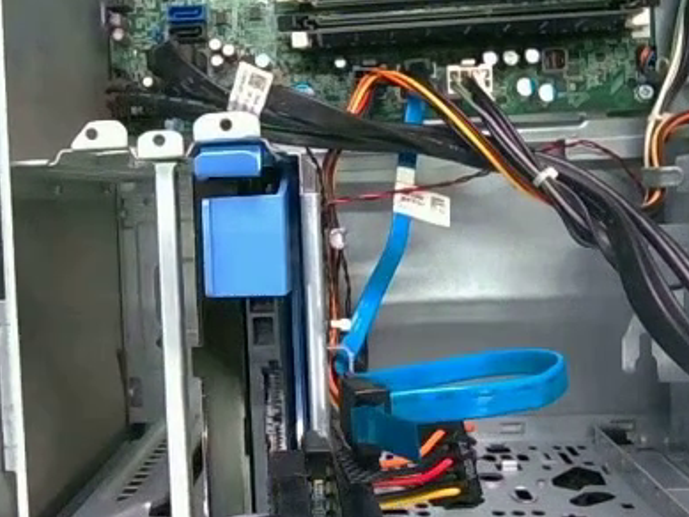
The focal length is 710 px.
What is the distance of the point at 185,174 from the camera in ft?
0.618

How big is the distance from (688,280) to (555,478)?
0.344 feet

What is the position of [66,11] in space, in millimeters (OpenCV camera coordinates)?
(-106, -94, 253)

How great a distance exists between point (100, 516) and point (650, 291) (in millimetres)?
186

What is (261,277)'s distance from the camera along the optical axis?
0.599ft

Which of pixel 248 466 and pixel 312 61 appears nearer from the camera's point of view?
pixel 248 466

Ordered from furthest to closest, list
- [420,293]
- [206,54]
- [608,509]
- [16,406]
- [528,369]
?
[420,293] > [206,54] > [608,509] > [528,369] > [16,406]

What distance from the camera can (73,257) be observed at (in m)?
0.270

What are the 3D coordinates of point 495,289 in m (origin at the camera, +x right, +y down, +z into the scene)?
(0.070, 0.014, 0.342)

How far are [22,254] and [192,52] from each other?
0.396 ft

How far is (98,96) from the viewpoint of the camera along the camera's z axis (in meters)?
0.291

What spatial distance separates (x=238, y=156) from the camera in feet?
0.577

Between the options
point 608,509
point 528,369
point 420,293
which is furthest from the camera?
point 420,293

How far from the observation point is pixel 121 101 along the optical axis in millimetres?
280

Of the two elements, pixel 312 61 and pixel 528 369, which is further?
pixel 312 61

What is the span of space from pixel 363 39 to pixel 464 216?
97mm

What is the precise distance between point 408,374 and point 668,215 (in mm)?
143

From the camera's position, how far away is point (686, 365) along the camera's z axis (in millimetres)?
220

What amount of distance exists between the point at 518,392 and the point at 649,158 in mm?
158

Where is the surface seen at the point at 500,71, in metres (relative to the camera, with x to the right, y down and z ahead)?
(0.068, -0.083, 0.313)

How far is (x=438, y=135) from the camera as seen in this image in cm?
26.9

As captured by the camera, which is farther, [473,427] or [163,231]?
[473,427]

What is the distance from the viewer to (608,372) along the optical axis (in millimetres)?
345
